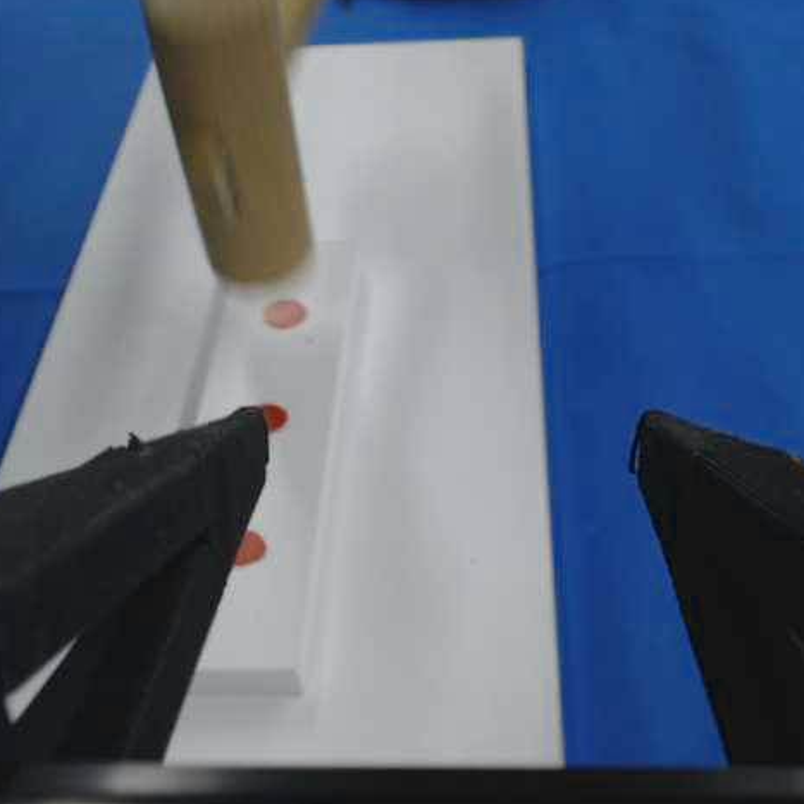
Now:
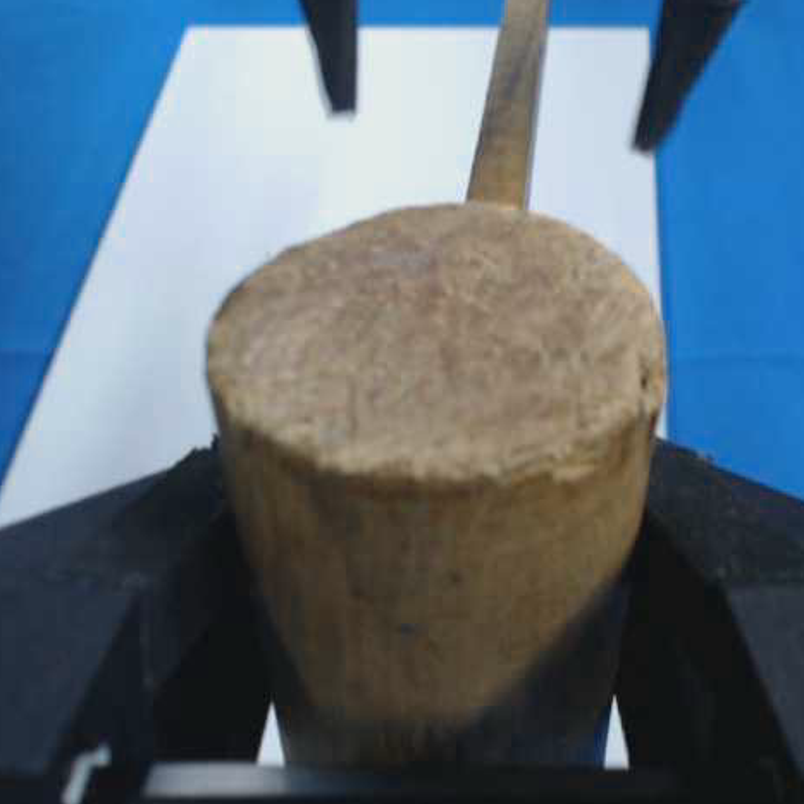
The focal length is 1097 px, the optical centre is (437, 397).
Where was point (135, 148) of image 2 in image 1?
[118, 144]
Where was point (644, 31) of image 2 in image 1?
[517, 39]
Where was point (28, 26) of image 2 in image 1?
[23, 61]
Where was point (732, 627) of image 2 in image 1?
on the gripper
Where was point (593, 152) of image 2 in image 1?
[480, 128]
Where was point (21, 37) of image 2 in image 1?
[18, 69]
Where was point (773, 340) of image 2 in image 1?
[618, 247]
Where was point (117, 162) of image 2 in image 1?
[105, 155]
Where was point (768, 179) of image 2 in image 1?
[615, 140]
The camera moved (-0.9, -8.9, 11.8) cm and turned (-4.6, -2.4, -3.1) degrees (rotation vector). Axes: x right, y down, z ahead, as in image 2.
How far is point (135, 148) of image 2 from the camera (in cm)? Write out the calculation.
In image 1: (118, 144)
Lens distortion: small
Corrected for the turn = (118, 144) rotated by (4.6, 2.4, 3.1) degrees = (177, 37)
Parallax in y = 37 - 148 = -111 px
Pixels from centre = 37 - 397 = -360 px
Depth = (focal length * move down - pixels from centre * move ahead) / parallax = (1097 * (-8.9) - (-360) * 11.8) / (-111) = (-9763.3 - (-4248)) / (-111) = -5515.3 / (-111) = 49.7 cm
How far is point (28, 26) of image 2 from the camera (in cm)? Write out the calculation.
In image 1: (23, 61)
Lens distortion: small
Corrected for the turn = (23, 61) rotated by (4.6, 2.4, 3.1) degrees = (85, -53)
Parallax in y = -53 - 26 = -79 px
Pixels from centre = -53 - 397 = -450 px
Depth = (focal length * move down - pixels from centre * move ahead) / parallax = (1097 * (-8.9) - (-450) * 11.8) / (-79) = (-9763.3 - (-5310)) / (-79) = -4453.3 / (-79) = 56.4 cm
